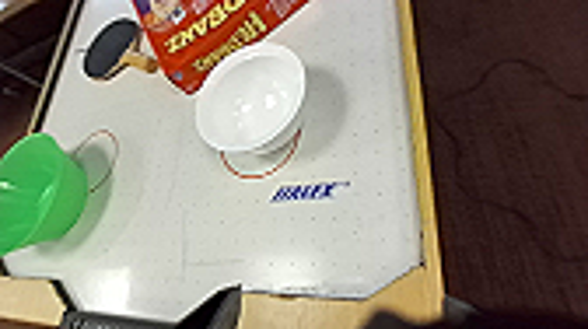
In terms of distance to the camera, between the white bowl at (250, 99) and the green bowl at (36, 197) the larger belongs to the green bowl.
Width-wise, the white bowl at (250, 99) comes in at 136 millimetres.
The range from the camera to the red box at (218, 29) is 465 millimetres.
